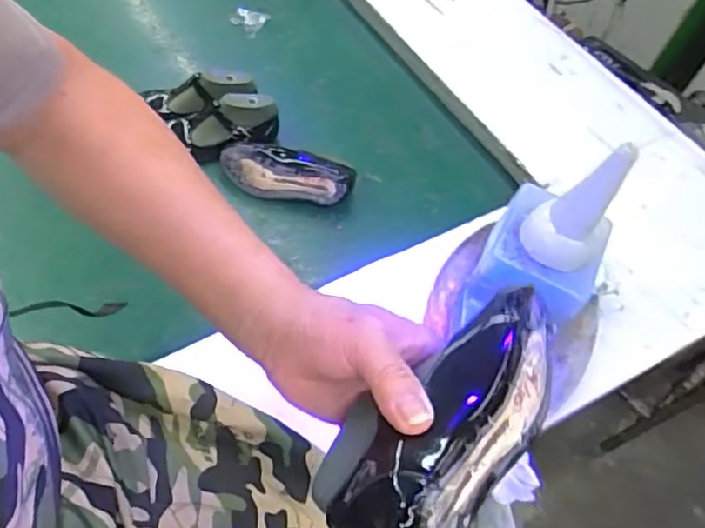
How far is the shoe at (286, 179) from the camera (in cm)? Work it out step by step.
Opposite edges: (220, 166), (355, 182)
Real span parallel to the image plane ≈ 18.5 cm
Span in pixels = √((355 - 220)² + (182 - 166)²) = 136 px
Focal length ≈ 630 px
Distance from the camera = focal length · real span / span in pixels = 630 · 18.5 / 136 = 85.7 cm
